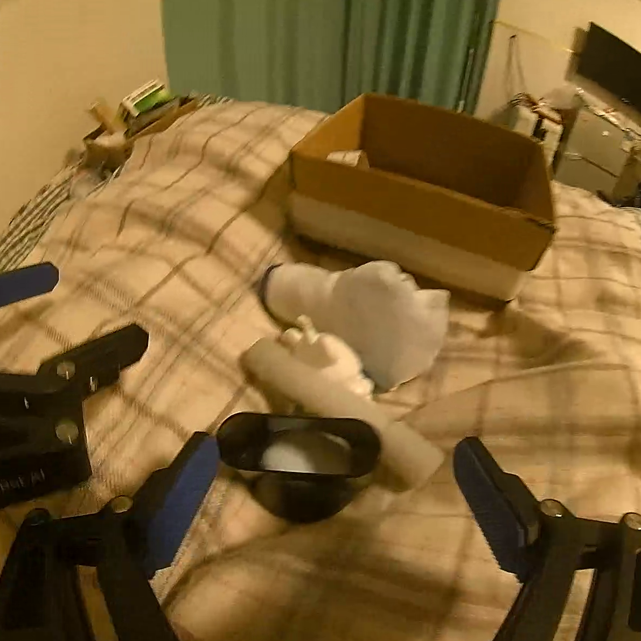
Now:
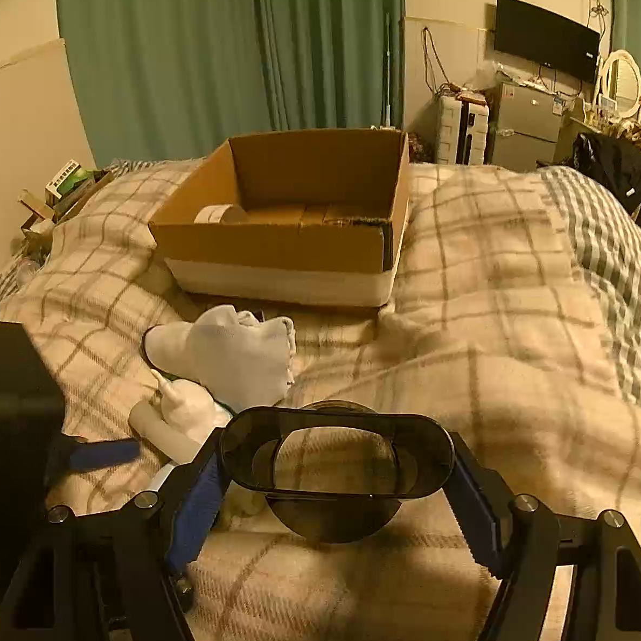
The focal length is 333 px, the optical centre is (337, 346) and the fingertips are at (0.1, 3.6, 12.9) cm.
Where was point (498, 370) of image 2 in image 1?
out of view
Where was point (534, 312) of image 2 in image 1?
[637, 341]
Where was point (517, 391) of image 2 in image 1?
out of view
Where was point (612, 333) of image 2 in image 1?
out of view
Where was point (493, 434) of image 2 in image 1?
out of view
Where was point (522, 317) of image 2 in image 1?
[628, 342]
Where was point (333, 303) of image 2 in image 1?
[463, 286]
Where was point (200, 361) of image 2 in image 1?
[351, 315]
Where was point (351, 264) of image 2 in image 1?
[500, 254]
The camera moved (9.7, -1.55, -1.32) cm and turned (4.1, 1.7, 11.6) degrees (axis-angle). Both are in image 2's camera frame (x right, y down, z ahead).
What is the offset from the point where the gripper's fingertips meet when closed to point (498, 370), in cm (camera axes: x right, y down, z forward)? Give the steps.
In image 1: out of view, so can't triangulate
Depth by eye ≈ 14.2 cm
Right of the camera ≈ 7.5 cm
Down from the camera ≈ 1.1 cm
Offset = (right, down, depth) − fingertips = (7.5, 1.1, 14.2) − (0.1, 3.6, 12.9) = (7.4, -2.5, 1.3) cm
Is that point where the fingertips would close? no
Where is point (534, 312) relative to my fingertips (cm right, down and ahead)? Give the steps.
In image 1: (637, 341)
Lens distortion: too large to triangulate
Depth by eye ≈ 21.5 cm
Right of the camera ≈ 14.6 cm
Down from the camera ≈ -2.5 cm
Offset = (right, down, depth) − fingertips = (14.6, -2.5, 21.5) − (0.1, 3.6, 12.9) = (14.5, -6.1, 8.6) cm
Is that point where the fingertips would close? no
